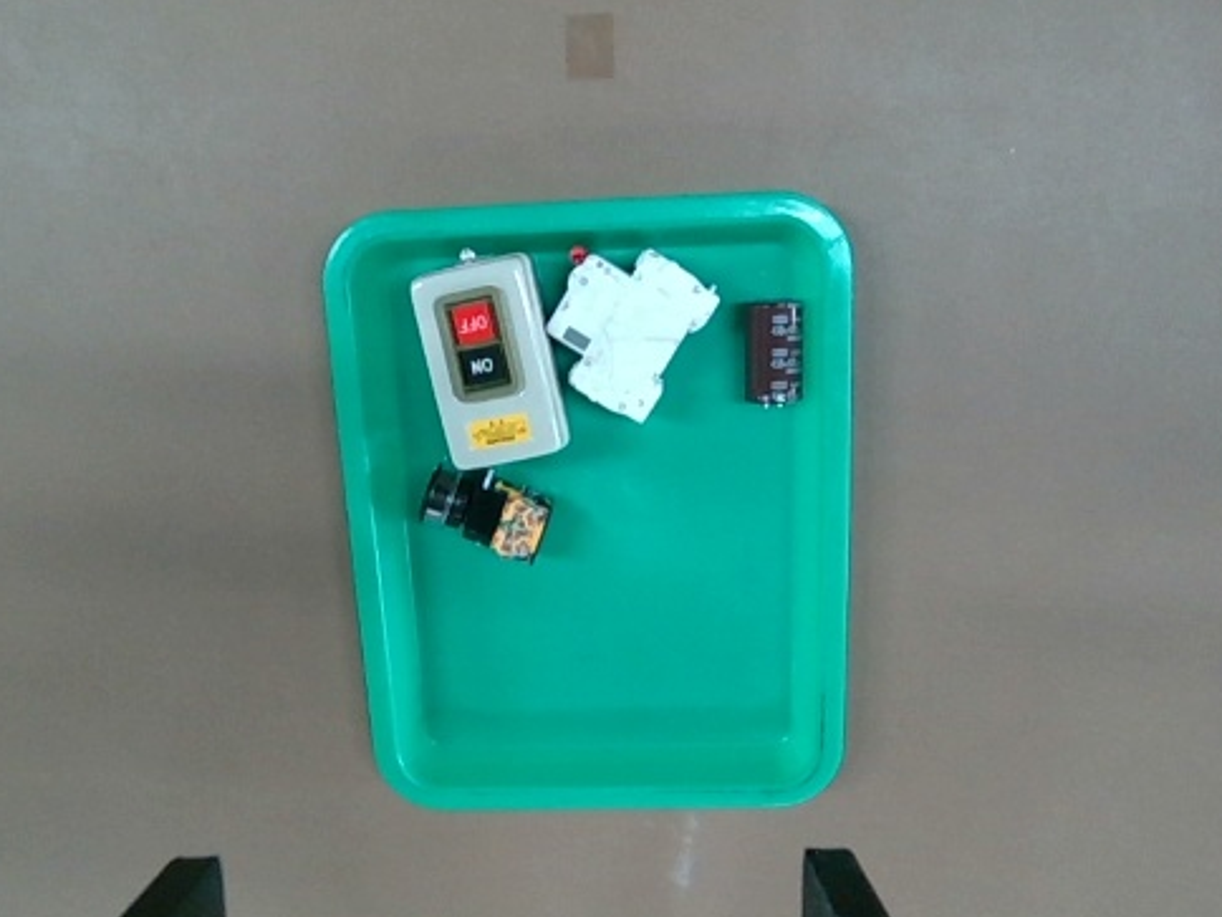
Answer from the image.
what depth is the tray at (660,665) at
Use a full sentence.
Along the camera's viewing axis, the tray at (660,665) is 55.9 cm out.
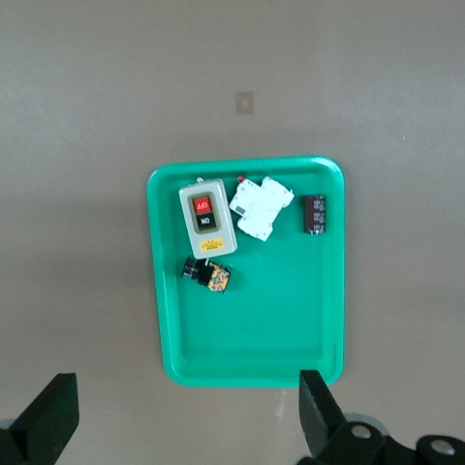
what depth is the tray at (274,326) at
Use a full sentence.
Along the camera's viewing axis, the tray at (274,326) is 55.9 cm out.
